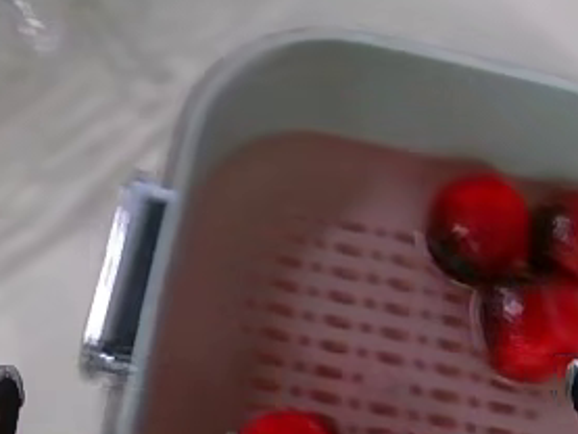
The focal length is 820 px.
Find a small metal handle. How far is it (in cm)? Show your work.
Position in the image: (132, 240)
Edges: (100, 373), (148, 183)
Size in pixels = sqrt((148 - 100)^2 + (373 - 183)^2) = 196 px
True size: about 4.3 cm
Depth = focal length * true size / size in pixels = 820 * 4.3 / 196 = 18.0 cm
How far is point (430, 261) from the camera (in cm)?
24.7
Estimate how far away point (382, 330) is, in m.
0.242
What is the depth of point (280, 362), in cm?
23.7
